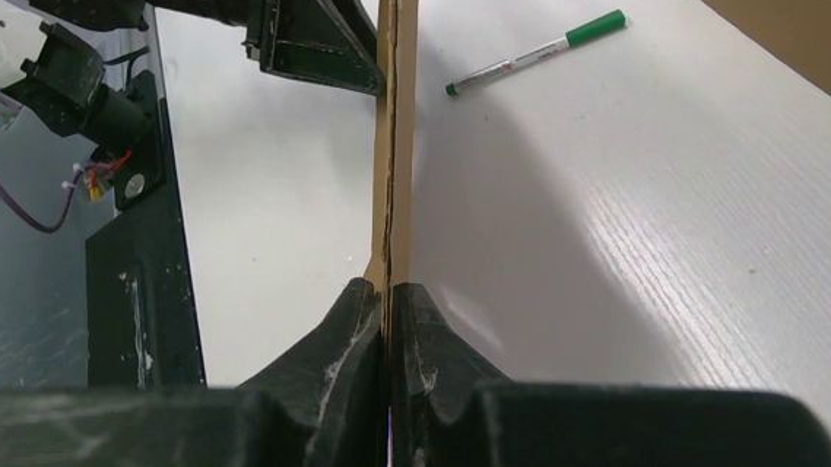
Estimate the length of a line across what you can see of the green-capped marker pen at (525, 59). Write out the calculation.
Actual size ~ 14.0 cm
Opposite edges: (449, 93), (624, 16)
Size in the image = sqrt((624 - 449)**2 + (93 - 16)**2) = 191 px
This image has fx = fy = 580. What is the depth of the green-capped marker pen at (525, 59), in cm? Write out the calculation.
Depth = focal length * actual size / size in the image = 580 * 14.0 / 191 = 42.5 cm
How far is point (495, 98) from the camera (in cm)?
44.6
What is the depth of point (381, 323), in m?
0.117
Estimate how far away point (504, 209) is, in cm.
40.2
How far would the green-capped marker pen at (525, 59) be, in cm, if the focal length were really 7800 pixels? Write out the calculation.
Depth = focal length * actual size / size in the image = 7800 * 14.0 / 191 = 571.7 cm
